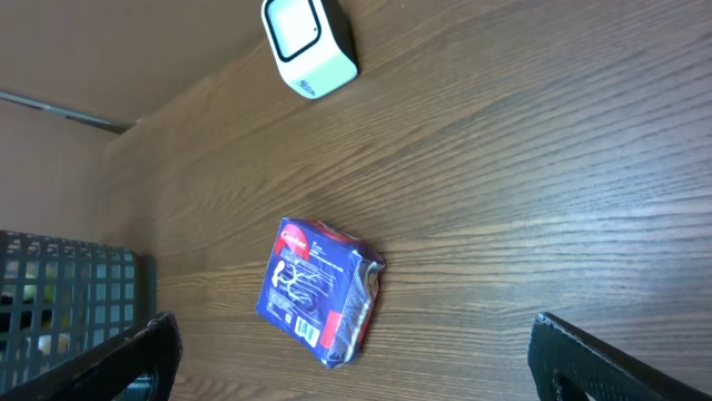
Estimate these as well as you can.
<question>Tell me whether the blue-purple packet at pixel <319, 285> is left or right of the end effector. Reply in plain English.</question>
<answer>To bring the tool in line with the blue-purple packet at pixel <319, 285>, nudge it left.</answer>
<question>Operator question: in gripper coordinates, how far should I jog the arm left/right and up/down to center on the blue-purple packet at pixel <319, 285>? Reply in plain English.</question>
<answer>The sideways and vertical offset from the gripper's axis to the blue-purple packet at pixel <319, 285> is 0.035 metres to the left and 0.160 metres down.</answer>
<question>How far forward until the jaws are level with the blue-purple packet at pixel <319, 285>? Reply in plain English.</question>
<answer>The approach depth from the fingertips to the blue-purple packet at pixel <319, 285> is about 0.223 metres.</answer>
